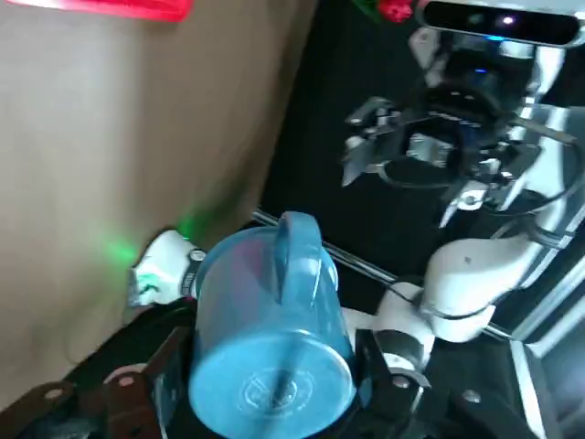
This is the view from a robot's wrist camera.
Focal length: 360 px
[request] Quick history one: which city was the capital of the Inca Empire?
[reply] Cusco
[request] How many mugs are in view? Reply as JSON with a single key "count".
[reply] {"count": 1}
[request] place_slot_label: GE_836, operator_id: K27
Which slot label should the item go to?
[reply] It should go to slot GE_836.
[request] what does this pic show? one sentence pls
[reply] A blue mug between gripper jaws, with a white robot arm and its gripper on the right and a beige surface on the left.
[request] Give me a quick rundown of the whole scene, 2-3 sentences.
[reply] A blue mug sits between the dark jaws of the gripper at the bottom of the view. On the right there's a white robot arm with a dark gripper and a camera-like bar above it, against a black background with metal framing. A beige surface fills the left side, with a bit of something red at the top edge and a green glow near a white part.
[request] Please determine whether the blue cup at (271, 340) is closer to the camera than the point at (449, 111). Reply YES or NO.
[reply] YES
